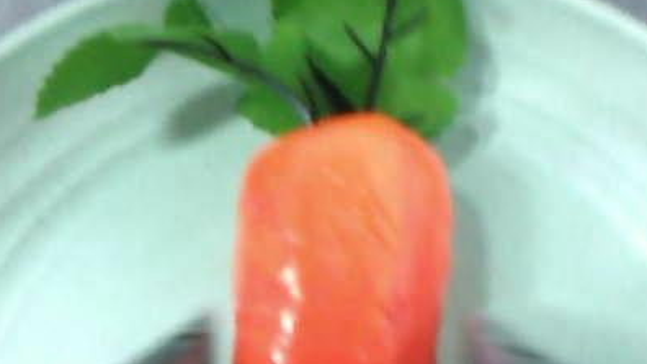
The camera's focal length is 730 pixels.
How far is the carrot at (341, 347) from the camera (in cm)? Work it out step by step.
True size ≈ 3.2 cm
Opposite edges: (235, 345), (435, 349)
Size in the image = √((435 − 235)² + (349 − 345)²) = 200 px
Distance = focal length × true size / size in the image = 730 × 3.2 / 200 = 11.7 cm
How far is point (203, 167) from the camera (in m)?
0.164
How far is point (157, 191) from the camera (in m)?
0.162
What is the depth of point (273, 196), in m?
0.124
